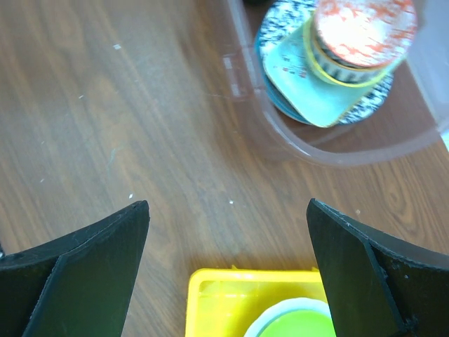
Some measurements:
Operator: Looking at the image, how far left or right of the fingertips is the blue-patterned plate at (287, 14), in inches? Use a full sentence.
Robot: To be in line with the blue-patterned plate at (287, 14), the fingertips should slide 3.4 in to the right.
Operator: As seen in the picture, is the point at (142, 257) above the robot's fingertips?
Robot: No.
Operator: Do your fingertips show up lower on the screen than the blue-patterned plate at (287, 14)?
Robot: Yes.
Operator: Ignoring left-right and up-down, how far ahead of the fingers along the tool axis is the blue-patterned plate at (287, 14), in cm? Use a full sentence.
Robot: The along-axis distance from the fingertips to the blue-patterned plate at (287, 14) works out to 35.9 cm.
